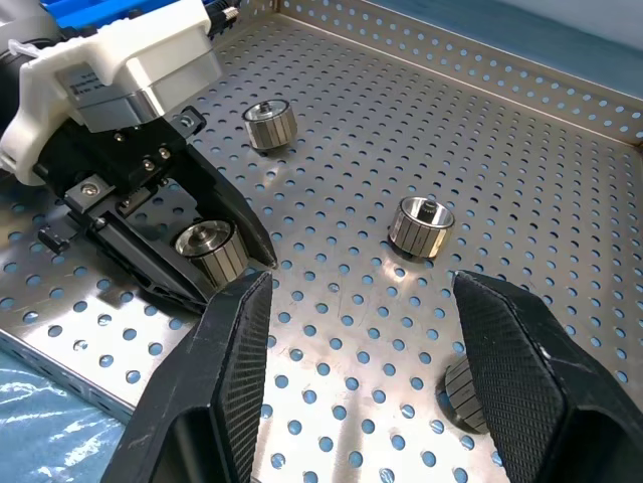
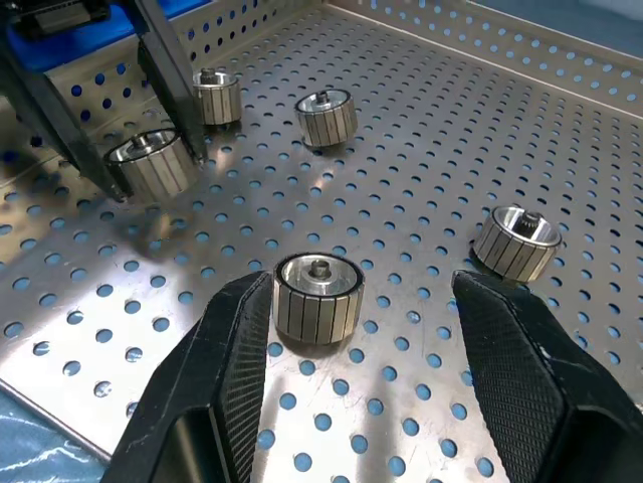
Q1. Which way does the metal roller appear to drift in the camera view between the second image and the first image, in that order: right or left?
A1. left

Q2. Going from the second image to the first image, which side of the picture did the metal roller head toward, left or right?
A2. left

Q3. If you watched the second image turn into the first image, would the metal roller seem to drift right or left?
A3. left

